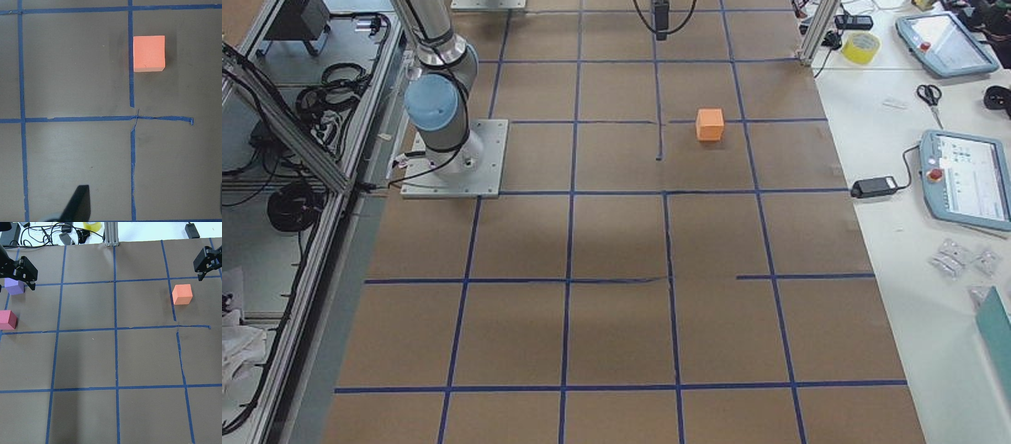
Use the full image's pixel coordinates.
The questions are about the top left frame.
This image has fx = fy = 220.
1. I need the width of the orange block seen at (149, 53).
6.1 centimeters
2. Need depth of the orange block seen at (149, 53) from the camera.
41.4 centimeters
